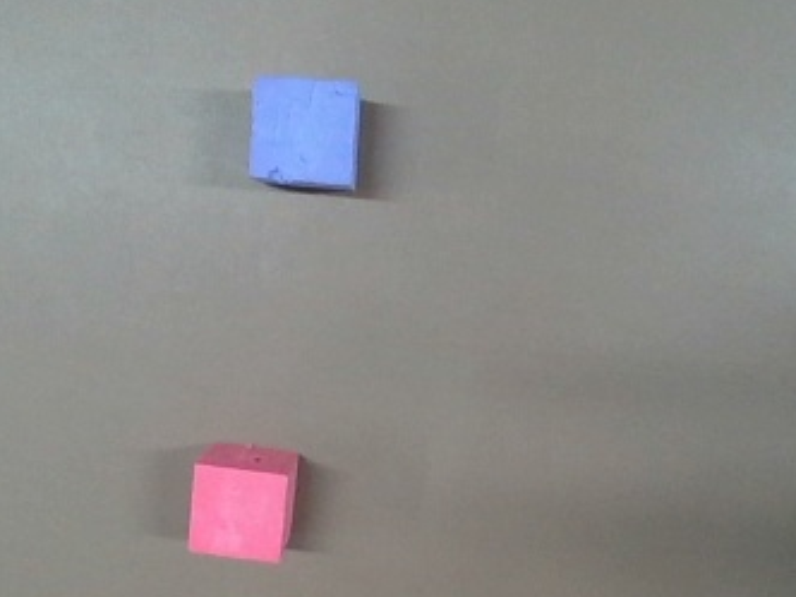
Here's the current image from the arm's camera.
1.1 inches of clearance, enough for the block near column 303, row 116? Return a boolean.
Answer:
False
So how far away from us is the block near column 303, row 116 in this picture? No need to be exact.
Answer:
21 inches
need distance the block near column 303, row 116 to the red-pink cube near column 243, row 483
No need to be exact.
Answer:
9 inches
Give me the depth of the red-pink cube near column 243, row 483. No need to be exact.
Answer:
23 inches
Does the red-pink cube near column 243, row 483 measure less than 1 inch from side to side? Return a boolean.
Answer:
False
